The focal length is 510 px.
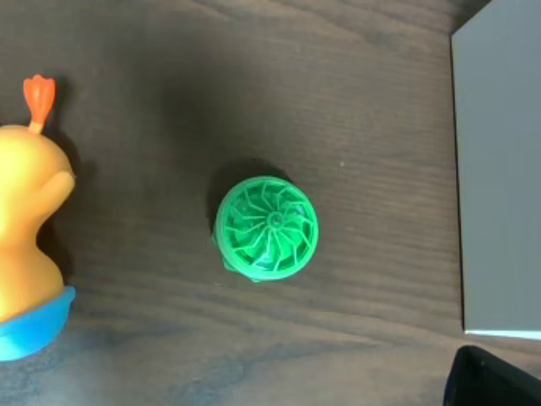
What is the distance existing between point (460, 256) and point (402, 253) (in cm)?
3.6

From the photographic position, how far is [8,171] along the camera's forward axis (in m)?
0.206

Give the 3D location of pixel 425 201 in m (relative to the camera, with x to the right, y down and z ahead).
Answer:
(0.088, -0.001, 0.311)

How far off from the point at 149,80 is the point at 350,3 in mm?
139

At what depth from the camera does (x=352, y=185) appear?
0.300 metres

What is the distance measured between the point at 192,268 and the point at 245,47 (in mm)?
134

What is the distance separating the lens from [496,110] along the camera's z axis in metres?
0.297

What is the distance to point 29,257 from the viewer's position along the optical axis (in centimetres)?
20.7

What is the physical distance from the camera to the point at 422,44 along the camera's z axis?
337 millimetres

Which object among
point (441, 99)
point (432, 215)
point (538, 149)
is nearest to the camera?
point (538, 149)

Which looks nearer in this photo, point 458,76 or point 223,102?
point 223,102

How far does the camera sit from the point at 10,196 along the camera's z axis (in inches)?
8.09

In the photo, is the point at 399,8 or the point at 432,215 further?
the point at 399,8

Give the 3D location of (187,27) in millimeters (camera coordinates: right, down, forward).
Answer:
(-49, -103, 293)

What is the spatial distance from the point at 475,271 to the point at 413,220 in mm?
42

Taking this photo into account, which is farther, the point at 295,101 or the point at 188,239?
the point at 295,101

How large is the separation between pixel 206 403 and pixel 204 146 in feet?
0.439

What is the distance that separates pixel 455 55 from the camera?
13.24 inches

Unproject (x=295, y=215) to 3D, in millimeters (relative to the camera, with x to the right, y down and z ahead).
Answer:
(11, 6, 255)

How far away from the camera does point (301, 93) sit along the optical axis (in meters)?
0.305

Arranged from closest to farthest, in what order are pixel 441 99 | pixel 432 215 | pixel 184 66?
pixel 184 66
pixel 432 215
pixel 441 99

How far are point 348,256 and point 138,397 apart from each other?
133 mm

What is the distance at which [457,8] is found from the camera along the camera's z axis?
1.151 ft
